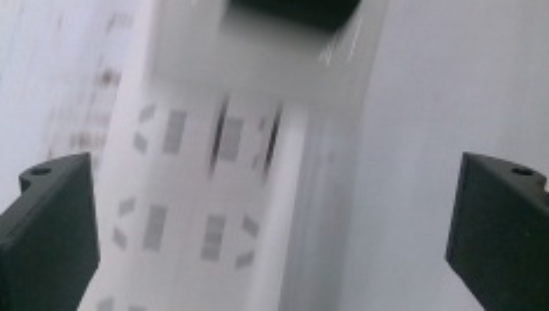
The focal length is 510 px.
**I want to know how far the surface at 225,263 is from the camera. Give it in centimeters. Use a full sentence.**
Relative to the camera, the surface at 225,263 sits at a depth of 20.2 cm.

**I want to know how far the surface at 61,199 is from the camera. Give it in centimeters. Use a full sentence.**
Relative to the camera, the surface at 61,199 sits at a depth of 8.6 cm.

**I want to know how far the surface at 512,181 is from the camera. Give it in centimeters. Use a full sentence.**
Relative to the camera, the surface at 512,181 sits at a depth of 9.4 cm.

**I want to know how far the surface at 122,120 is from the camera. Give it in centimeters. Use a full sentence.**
Relative to the camera, the surface at 122,120 sits at a depth of 22.2 cm.

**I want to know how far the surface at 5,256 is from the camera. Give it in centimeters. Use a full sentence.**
Relative to the camera, the surface at 5,256 sits at a depth of 6.6 cm.

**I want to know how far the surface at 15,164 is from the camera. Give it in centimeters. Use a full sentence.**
Relative to the camera, the surface at 15,164 sits at a depth of 25.1 cm.

